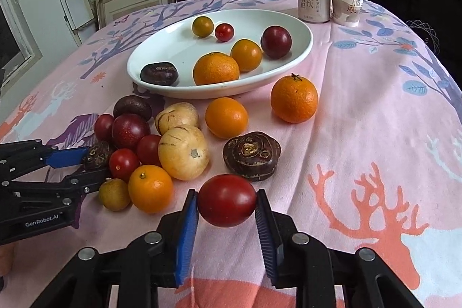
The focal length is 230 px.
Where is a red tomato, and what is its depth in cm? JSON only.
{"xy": [227, 200], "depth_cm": 10.7}
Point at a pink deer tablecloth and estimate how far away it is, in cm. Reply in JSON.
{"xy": [390, 128], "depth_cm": 17.5}
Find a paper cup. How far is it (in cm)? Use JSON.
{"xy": [347, 1], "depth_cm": 30.1}
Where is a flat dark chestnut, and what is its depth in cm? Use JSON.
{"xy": [159, 73], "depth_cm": 24.8}
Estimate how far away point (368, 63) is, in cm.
24.7
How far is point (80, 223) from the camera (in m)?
0.16
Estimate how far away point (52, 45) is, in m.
1.01
